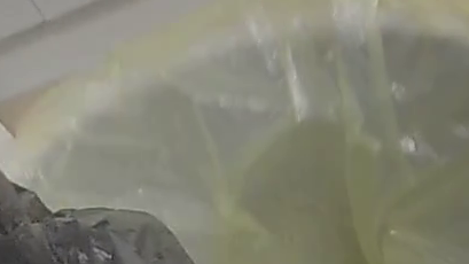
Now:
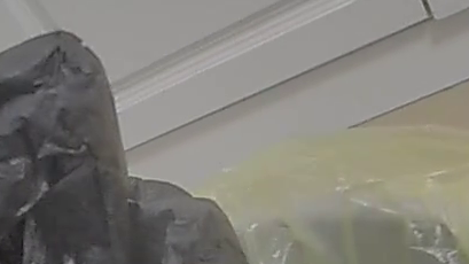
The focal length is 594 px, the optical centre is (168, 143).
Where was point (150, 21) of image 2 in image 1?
out of view
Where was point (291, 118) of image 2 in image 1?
out of view
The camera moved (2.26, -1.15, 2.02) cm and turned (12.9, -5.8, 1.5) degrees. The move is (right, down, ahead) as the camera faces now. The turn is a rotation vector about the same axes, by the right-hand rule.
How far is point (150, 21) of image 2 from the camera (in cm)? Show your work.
Same point in image 1: out of view, so can't triangulate
Depth ≈ 56.7 cm
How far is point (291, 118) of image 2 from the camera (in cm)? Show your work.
Same point in image 1: out of view, so can't triangulate
Depth ≈ 61.4 cm
